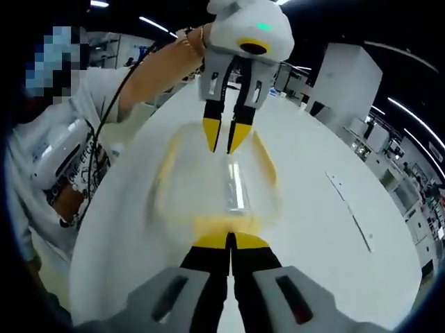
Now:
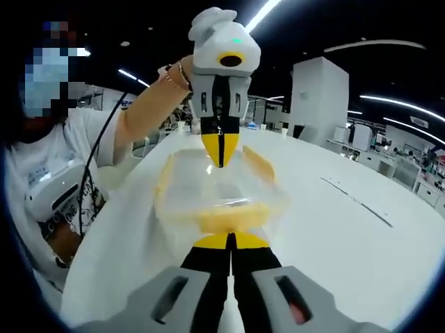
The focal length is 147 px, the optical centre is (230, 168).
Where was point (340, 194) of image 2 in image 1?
[336, 200]
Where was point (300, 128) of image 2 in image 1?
[320, 107]
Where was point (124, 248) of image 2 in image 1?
[126, 225]
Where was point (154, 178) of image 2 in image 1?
[159, 144]
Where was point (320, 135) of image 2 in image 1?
[338, 120]
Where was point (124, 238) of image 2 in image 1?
[125, 214]
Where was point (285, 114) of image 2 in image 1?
[308, 86]
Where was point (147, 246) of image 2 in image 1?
[146, 225]
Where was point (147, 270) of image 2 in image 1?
[145, 248]
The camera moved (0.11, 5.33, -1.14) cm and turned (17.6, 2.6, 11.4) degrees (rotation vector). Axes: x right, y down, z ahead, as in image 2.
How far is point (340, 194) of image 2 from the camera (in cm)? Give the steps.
Match in image 1: (336, 200)
Lens distortion: too large to triangulate
Estimated depth: about 31.1 cm
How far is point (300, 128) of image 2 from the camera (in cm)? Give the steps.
Match in image 1: (320, 107)
Lens distortion: too large to triangulate
Estimated depth: about 262.7 cm
